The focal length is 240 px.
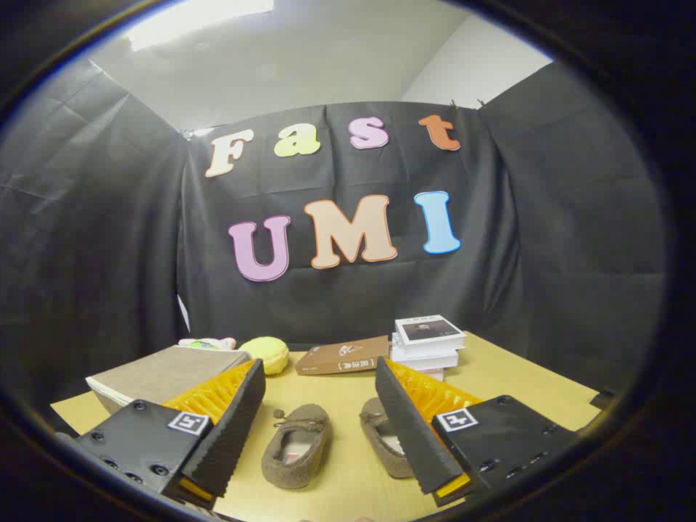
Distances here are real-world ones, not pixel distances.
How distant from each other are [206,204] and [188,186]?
0.202 m

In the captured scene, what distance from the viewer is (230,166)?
106.5cm

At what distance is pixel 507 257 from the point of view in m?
0.968

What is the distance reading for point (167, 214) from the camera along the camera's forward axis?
3.071 ft

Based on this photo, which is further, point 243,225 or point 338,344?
point 243,225

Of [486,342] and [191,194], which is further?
[191,194]

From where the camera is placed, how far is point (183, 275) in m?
0.970

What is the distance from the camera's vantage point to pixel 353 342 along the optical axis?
2.405 feet

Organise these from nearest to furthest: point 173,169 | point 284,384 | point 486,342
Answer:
1. point 284,384
2. point 486,342
3. point 173,169

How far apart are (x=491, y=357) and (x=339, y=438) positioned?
0.512m

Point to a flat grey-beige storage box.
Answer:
(167, 374)

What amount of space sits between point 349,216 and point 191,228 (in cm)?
80.5

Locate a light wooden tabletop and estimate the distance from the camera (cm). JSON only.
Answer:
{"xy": [508, 384], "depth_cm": 39.0}

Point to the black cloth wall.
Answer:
(72, 239)

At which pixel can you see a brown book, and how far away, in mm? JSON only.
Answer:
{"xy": [341, 356], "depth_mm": 630}

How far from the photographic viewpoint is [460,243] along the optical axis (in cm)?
101.6

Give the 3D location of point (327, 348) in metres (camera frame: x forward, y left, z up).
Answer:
(0.725, 0.063, -0.327)

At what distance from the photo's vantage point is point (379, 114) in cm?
107.3

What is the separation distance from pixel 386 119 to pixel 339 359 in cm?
131.1

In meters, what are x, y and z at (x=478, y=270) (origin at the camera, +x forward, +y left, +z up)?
(0.974, -0.597, -0.045)

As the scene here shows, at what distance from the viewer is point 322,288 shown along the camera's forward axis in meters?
1.018
